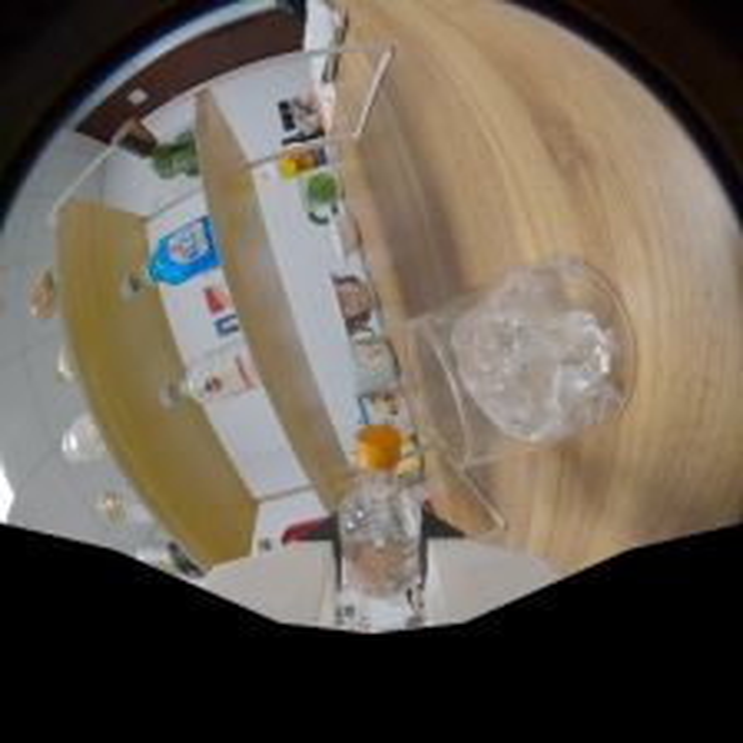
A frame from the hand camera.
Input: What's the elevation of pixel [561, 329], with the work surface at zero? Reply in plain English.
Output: Pixel [561, 329] is 35 millimetres above the work surface.
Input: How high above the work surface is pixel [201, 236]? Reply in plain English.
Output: Measured up from the work surface, pixel [201, 236] is at 171 millimetres.
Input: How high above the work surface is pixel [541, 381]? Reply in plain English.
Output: Relative to the work surface, the height of pixel [541, 381] is 48 millimetres.
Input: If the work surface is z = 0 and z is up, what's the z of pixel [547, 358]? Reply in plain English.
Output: Relative to the work surface, the height of pixel [547, 358] is 45 millimetres.
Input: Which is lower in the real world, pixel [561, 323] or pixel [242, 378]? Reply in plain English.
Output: The one that's lower is pixel [561, 323].
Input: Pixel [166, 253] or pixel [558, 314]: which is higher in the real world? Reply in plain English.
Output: Of pixel [166, 253] and pixel [558, 314], pixel [166, 253] is higher.
